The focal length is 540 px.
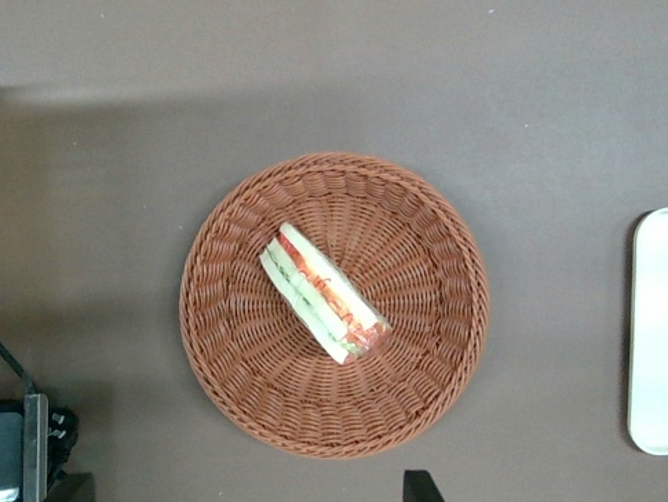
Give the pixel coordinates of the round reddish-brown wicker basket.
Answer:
(225, 371)

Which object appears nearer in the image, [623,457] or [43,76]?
[43,76]

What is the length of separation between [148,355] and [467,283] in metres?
0.338

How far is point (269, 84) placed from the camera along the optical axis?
54.8cm

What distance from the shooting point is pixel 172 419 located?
0.565 meters

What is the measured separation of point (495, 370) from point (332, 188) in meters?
0.260

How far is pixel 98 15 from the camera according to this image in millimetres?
540

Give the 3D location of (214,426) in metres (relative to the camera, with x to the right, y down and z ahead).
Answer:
(-0.129, 0.189, 0.566)

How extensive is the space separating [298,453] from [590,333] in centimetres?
33.3

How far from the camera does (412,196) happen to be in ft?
1.666

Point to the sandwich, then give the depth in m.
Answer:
[322, 293], 0.464 m

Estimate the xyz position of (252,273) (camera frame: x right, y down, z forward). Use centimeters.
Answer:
(-8.3, 2.3, 54.3)

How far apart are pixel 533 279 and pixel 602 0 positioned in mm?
291

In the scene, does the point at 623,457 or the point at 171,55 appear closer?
the point at 171,55

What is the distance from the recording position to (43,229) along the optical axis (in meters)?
0.550

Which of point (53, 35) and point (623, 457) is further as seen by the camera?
point (623, 457)

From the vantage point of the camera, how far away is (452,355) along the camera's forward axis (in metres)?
0.528

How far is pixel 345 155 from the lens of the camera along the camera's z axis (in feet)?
1.633

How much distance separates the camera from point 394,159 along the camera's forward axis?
0.555m
